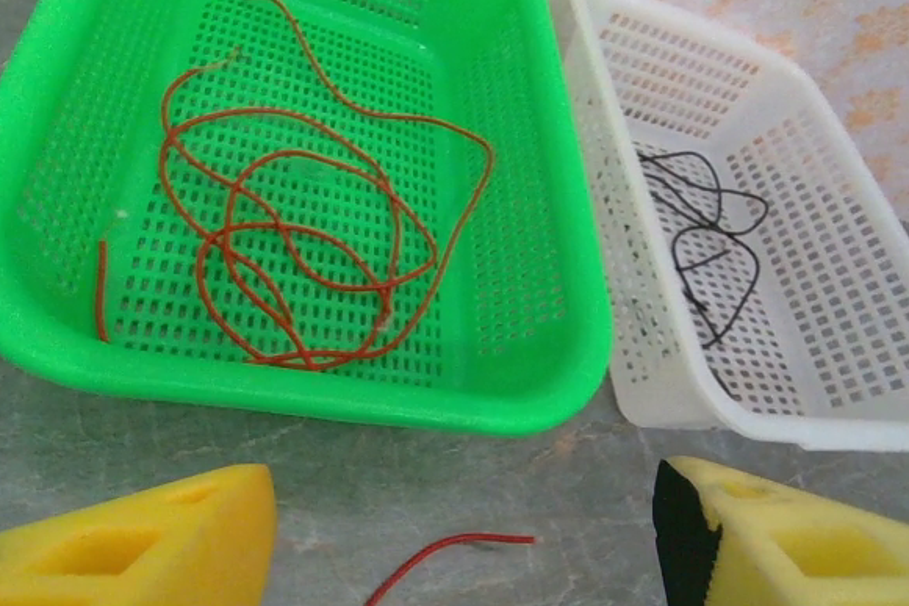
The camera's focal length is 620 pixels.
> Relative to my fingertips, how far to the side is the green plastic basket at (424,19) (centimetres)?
About 3.1 cm left, I think.
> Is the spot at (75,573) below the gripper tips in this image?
Yes.
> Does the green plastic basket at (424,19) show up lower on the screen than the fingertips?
No.
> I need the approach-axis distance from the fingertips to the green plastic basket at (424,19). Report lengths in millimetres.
About 442 mm along the axis.
